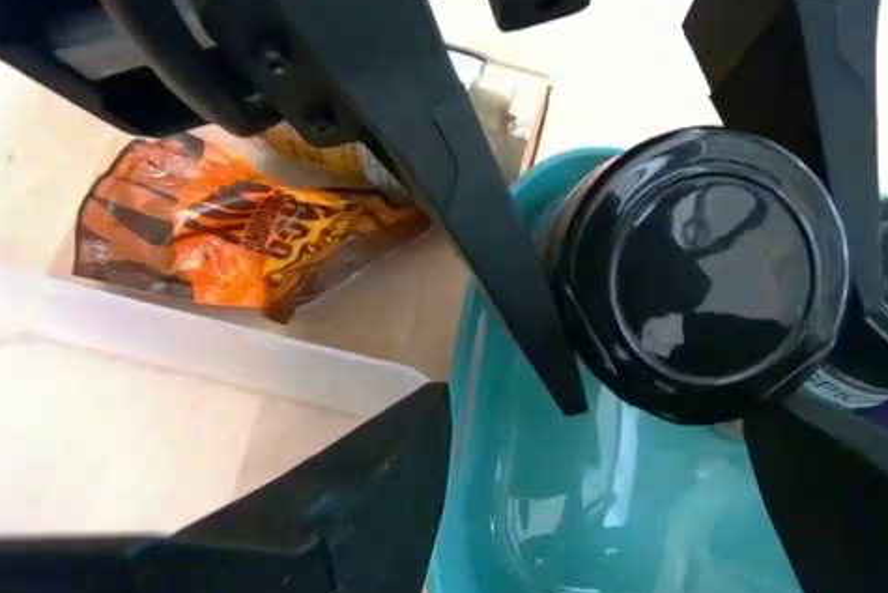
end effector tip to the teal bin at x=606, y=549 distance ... 12.8 cm
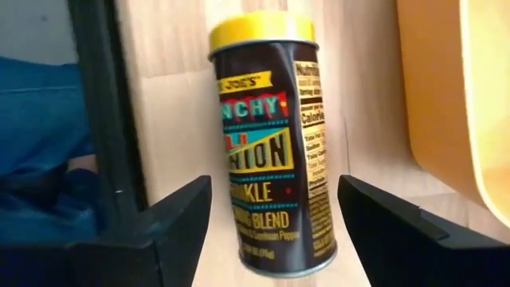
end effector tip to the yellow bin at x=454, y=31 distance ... 8.4 cm
